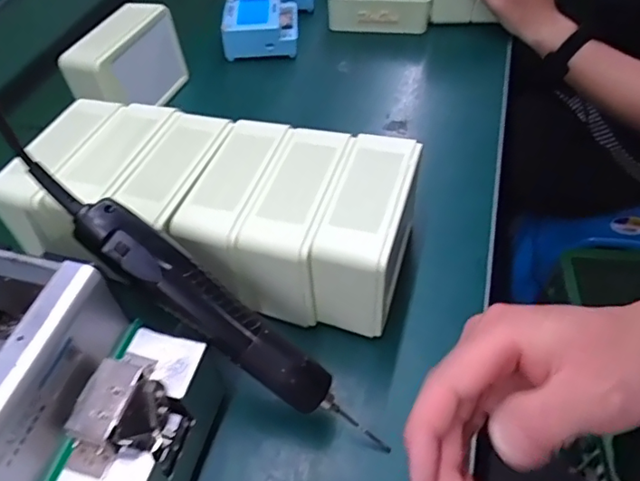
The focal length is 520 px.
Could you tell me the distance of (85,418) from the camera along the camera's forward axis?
28.4 centimetres

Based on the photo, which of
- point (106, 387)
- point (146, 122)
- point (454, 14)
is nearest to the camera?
point (106, 387)

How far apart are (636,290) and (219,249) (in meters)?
0.734

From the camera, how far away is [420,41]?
0.710 m

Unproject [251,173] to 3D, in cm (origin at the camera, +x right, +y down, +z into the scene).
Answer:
(-5.7, -5.6, 42.7)

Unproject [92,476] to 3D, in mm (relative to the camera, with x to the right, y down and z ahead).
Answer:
(-127, 131, 287)

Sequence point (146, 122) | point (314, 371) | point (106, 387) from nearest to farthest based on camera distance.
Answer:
point (106, 387) → point (314, 371) → point (146, 122)

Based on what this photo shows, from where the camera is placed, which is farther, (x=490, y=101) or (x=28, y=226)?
(x=490, y=101)

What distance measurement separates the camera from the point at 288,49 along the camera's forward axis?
0.690 meters

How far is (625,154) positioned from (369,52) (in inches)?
15.47

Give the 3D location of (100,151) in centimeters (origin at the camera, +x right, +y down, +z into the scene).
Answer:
(-19.0, -7.7, 43.8)

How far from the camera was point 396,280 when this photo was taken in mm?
466

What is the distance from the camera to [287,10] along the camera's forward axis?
704 mm

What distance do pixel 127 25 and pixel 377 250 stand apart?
41.8 cm

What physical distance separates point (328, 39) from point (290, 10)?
0.221ft

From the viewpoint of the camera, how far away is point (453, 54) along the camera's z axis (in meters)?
0.676

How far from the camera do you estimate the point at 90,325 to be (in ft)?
1.106

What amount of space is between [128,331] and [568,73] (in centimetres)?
61.9

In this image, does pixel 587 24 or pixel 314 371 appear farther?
pixel 587 24

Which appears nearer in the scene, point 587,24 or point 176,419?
point 176,419

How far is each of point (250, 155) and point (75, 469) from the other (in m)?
0.260

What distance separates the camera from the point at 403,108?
620mm

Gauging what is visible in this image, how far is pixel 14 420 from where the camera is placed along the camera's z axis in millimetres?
255
